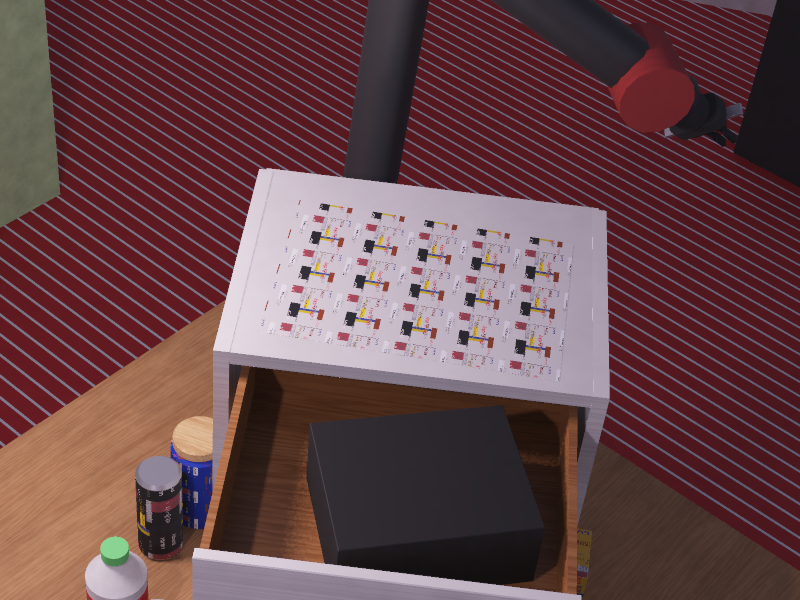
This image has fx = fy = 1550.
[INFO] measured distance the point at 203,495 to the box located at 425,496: 0.50 m
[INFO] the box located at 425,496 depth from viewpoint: 1.41 m
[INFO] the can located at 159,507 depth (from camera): 1.77 m
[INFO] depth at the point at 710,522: 1.96 m
